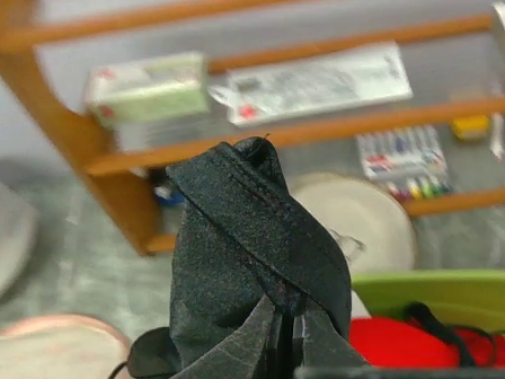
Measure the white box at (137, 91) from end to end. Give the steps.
True size ≈ 12.0 cm
Edge pixels: (84, 101), (207, 80)
Size in pixels = √((207 - 84)² + (101 - 80)²) = 125 px
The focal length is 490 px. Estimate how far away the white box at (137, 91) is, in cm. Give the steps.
Depth = focal length · true size / size in pixels = 490 · 12.0 / 125 = 47.0 cm
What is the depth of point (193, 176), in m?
0.129
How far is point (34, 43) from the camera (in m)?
0.346
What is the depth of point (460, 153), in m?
0.589
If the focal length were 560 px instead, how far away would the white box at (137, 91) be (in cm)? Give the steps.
Depth = focal length · true size / size in pixels = 560 · 12.0 / 125 = 53.8 cm
